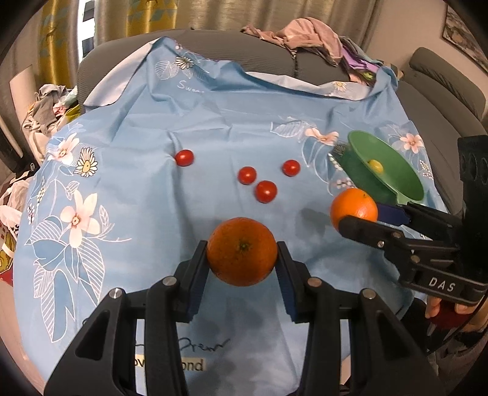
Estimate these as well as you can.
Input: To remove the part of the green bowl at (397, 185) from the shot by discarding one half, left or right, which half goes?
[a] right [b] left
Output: [a]
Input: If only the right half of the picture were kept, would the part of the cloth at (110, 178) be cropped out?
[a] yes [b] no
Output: [a]
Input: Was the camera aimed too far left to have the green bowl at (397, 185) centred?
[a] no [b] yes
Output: [b]
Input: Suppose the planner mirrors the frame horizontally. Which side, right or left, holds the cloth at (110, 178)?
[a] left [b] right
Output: [b]
